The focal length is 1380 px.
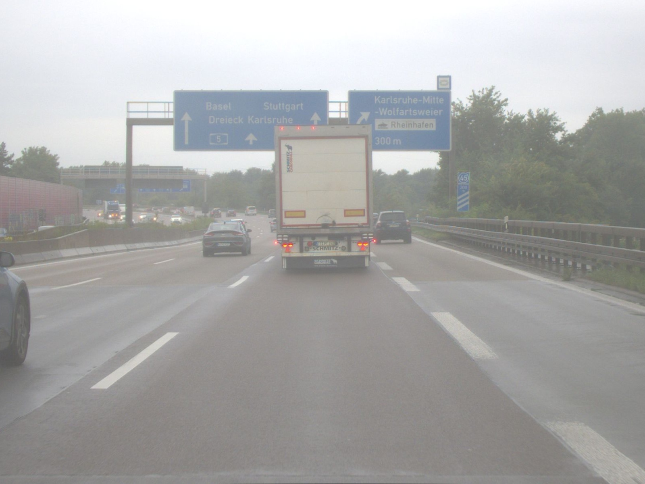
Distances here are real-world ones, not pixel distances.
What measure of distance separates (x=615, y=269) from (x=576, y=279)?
3.51 feet

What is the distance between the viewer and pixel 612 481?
8.15m

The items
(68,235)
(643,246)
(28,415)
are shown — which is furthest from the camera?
(68,235)

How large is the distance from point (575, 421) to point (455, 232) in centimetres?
6189

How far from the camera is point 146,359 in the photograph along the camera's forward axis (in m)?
15.0

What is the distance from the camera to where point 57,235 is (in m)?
54.7

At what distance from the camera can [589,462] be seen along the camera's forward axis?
859 centimetres

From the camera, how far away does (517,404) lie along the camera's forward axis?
37.7 feet

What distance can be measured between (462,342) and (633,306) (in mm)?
7059

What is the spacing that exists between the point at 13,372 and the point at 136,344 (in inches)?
124

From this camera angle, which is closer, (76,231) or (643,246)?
(643,246)

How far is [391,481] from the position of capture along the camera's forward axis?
805cm

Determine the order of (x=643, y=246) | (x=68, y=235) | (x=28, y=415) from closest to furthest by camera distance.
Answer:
(x=28, y=415) → (x=643, y=246) → (x=68, y=235)

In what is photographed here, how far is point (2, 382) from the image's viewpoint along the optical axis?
13.0 metres

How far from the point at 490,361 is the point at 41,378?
471 cm

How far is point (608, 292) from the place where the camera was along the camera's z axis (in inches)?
1051

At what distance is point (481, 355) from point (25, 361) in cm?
503

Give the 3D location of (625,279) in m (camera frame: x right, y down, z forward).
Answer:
(6.19, 0.76, 28.15)

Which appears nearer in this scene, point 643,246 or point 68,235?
point 643,246

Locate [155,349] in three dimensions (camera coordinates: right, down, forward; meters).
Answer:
(-1.98, 1.26, 16.40)

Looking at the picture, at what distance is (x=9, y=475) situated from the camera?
27.0 ft

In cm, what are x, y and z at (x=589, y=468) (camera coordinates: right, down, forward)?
(164, 138, 849)
